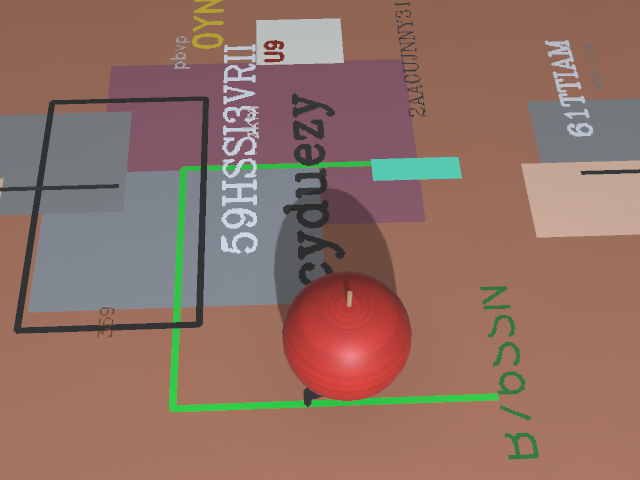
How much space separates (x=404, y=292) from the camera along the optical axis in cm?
52.3

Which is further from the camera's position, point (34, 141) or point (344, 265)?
point (34, 141)

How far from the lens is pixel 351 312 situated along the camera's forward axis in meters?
0.448

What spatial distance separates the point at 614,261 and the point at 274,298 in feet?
0.623

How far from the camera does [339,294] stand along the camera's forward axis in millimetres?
454

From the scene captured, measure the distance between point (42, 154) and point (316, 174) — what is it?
164 millimetres

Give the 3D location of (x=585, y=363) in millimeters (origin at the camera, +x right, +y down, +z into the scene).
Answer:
(137, 64, 500)

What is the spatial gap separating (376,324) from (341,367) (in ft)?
0.084

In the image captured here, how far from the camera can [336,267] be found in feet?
1.746

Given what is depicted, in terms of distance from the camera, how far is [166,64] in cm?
62.1

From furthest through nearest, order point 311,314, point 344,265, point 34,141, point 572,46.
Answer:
point 572,46, point 34,141, point 344,265, point 311,314

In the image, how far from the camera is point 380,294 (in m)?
0.458

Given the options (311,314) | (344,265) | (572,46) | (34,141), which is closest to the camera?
(311,314)

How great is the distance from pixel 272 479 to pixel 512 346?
0.470 ft

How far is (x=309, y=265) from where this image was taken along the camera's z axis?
53.3 cm

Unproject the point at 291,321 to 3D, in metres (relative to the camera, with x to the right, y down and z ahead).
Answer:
(-0.014, 0.039, 0.460)

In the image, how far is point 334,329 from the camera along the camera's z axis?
445 millimetres

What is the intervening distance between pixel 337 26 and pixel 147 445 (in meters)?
0.312

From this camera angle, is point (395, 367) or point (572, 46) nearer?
point (395, 367)

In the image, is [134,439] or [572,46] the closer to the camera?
[134,439]

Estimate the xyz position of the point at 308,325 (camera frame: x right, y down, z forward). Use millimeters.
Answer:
(-5, 40, 450)

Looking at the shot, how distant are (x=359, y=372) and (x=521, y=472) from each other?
0.096 meters

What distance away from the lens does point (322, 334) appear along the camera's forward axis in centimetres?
44.6
